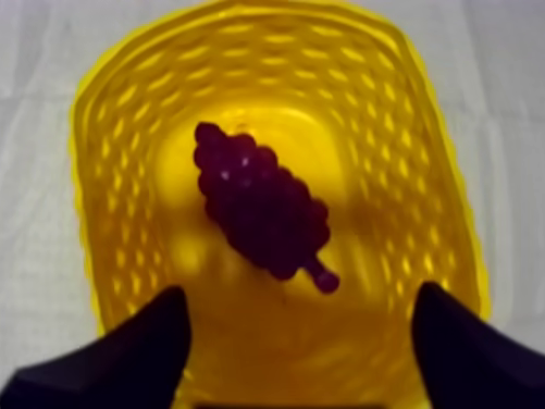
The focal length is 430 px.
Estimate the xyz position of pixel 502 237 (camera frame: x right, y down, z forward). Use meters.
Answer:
(0.175, 0.026, 0.290)

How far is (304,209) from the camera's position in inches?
9.42

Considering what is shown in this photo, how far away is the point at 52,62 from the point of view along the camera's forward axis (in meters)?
0.29

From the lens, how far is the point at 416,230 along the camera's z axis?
234 millimetres

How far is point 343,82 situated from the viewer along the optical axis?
25.9 centimetres

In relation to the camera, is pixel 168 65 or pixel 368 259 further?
pixel 368 259

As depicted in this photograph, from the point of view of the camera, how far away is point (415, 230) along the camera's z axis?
9.20 inches

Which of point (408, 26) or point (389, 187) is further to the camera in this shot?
point (408, 26)

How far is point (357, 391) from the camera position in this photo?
22.5 centimetres

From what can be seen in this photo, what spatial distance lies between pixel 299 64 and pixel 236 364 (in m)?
0.19

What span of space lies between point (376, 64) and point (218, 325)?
188 millimetres

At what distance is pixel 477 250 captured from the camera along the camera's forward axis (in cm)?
18.3

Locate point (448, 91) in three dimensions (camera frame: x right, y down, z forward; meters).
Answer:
(0.140, -0.091, 0.311)

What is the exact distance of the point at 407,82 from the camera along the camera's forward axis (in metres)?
0.22

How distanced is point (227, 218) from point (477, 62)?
0.820ft

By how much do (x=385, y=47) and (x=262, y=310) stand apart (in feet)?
0.58

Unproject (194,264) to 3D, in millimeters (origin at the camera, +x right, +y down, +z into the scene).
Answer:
(-51, 39, 271)

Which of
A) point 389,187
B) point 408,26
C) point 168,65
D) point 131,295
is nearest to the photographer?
point 131,295

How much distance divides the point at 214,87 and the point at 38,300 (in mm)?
192

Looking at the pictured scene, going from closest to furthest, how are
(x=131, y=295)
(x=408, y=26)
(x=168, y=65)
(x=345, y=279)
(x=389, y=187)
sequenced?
(x=131, y=295) < (x=168, y=65) < (x=389, y=187) < (x=345, y=279) < (x=408, y=26)

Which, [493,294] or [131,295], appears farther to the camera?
[493,294]

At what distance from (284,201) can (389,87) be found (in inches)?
3.56

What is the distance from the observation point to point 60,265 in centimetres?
26.7
